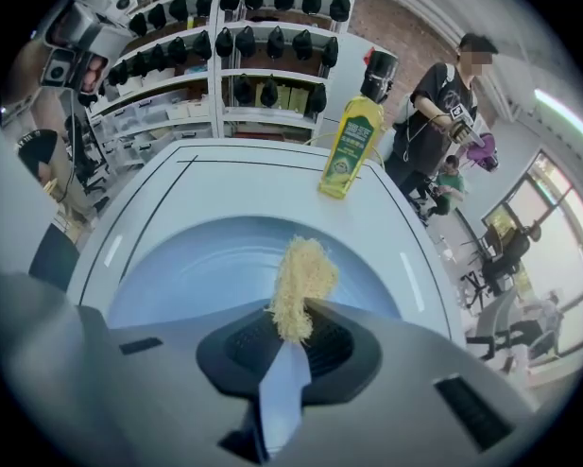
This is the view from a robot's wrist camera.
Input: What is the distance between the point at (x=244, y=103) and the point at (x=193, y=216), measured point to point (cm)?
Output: 143.8 centimeters
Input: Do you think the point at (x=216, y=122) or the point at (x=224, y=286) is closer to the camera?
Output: The point at (x=224, y=286)
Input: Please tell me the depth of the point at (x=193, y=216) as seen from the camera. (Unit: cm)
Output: 16.7 centimeters
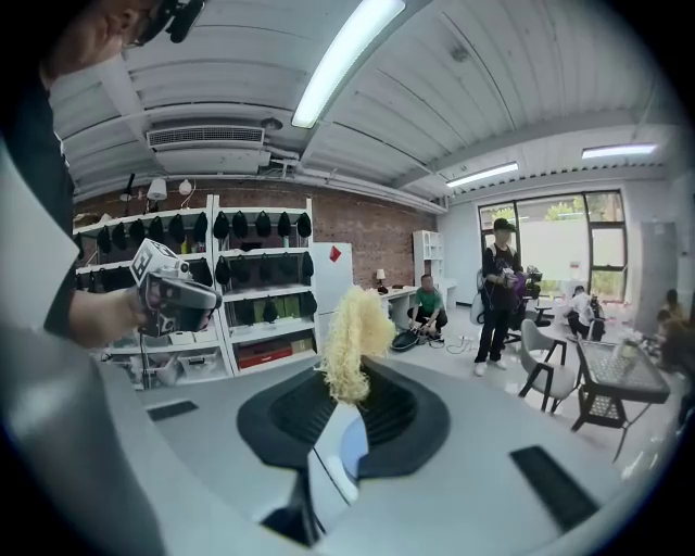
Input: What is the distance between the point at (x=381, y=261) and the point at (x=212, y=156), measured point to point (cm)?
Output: 298.9 centimeters
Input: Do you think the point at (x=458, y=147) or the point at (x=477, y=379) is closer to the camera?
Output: The point at (x=477, y=379)
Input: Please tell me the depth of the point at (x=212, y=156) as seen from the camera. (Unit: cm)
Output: 124.6 centimeters
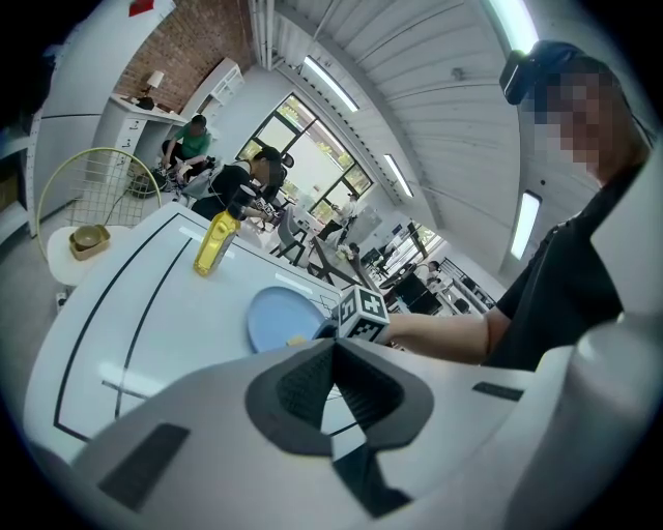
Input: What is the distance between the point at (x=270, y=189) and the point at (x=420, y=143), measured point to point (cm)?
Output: 254.1 centimeters
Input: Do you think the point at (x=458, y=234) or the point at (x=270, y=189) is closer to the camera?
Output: The point at (x=270, y=189)
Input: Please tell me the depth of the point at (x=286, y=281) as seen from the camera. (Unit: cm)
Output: 52.0 centimeters
